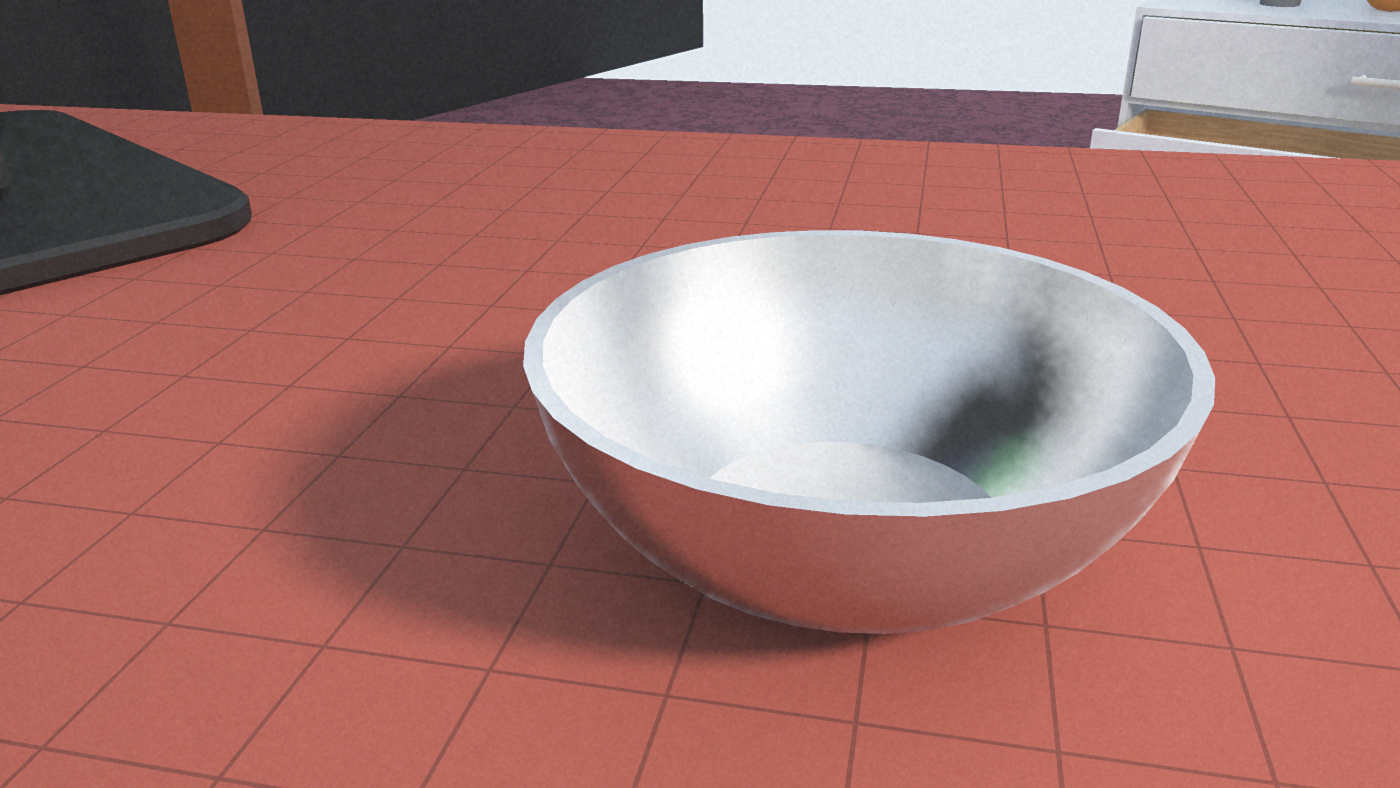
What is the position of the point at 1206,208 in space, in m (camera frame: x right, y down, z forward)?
(0.171, -0.063, 0.371)

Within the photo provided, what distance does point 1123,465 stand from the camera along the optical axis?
0.141m

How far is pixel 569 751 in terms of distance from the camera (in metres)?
0.153

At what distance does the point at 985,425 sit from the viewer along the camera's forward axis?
21.2 centimetres

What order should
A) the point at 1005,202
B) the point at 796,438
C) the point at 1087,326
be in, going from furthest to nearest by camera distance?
the point at 1005,202, the point at 796,438, the point at 1087,326

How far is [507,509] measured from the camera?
20.8 centimetres

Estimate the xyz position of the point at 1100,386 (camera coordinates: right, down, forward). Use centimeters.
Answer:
(7.1, -0.1, 19.5)

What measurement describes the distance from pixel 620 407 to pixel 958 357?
6.9cm

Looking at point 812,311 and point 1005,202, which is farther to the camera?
point 1005,202

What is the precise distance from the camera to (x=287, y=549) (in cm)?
19.7

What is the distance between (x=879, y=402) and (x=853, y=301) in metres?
0.022

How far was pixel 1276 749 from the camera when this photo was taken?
0.497 ft

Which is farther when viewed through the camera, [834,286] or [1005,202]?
[1005,202]

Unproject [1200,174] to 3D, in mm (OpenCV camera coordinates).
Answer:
(186, -82, 409)

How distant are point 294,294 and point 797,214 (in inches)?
6.40

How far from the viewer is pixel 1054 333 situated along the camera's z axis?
207 millimetres

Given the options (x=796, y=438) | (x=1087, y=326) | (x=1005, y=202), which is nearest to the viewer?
(x=1087, y=326)

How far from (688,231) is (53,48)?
3283 mm

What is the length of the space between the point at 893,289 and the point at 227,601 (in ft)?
0.453

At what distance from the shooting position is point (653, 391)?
21.1cm

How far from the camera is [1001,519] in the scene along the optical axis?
0.133m

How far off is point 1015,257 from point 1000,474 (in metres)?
0.042
